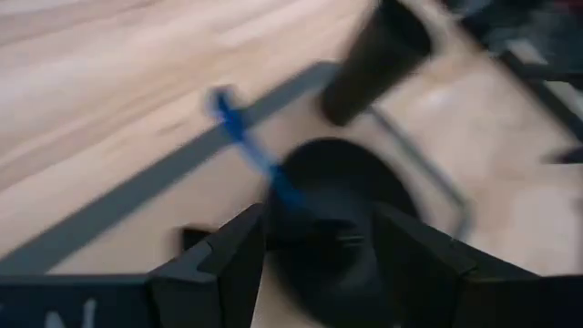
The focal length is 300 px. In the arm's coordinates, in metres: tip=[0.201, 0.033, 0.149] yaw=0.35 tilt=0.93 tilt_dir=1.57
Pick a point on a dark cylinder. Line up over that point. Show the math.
Dark cylinder: pixel (389, 50)
Spot straight below the gripper: (225, 279)
Gap right in the picture ≈ 0.092 m
Gap up in the picture ≈ 0.172 m
Picture right, in the arm's axes = (cos(yaw), sin(yaw)) = (cos(0.35), sin(0.35)) = (0.939, 0.343)
Picture up, in the arm's axes = (-sin(yaw), cos(yaw)) = (-0.343, 0.939)
Move = gap right * picture right + gap up * picture up = 0.092 * (0.939, 0.343) + 0.172 * (-0.343, 0.939) = (0.027, 0.193) m
New position = tip + move = (0.201, 0.033) + (0.027, 0.193) = (0.228, 0.226) m
Length of the move = sqrt(0.027^2 + 0.193^2) = 0.195 m
Lined up before moving (within 0.02 m)? 0.195 >= 0.02, so no
